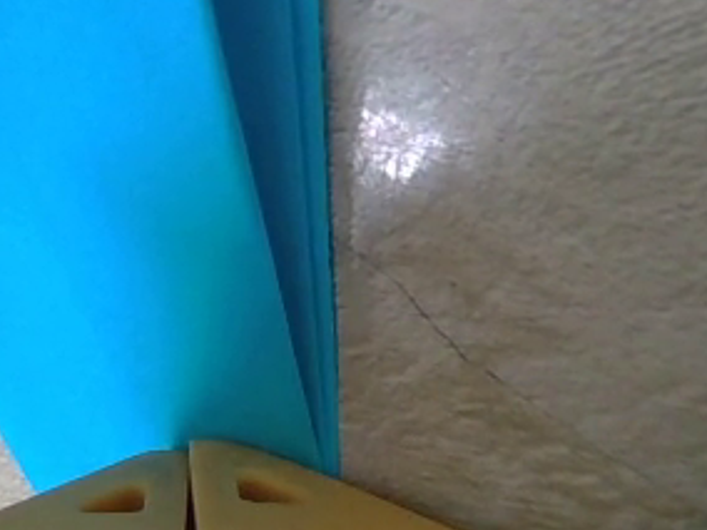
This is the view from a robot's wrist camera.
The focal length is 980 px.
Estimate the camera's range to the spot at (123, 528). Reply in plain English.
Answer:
From the lens, the spot at (123, 528) is about 2.9 in away.
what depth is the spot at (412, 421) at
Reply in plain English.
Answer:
The camera's distance to the spot at (412, 421) comes out to 3.1 in.
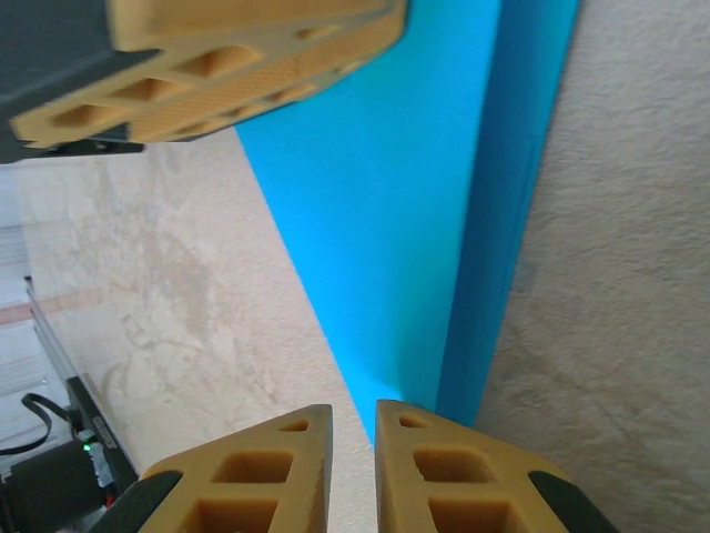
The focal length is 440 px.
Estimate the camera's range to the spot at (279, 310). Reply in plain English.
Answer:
From the lens, the spot at (279, 310) is about 5.5 in away.
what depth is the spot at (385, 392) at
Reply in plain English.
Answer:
The camera's distance to the spot at (385, 392) comes out to 4.2 in.
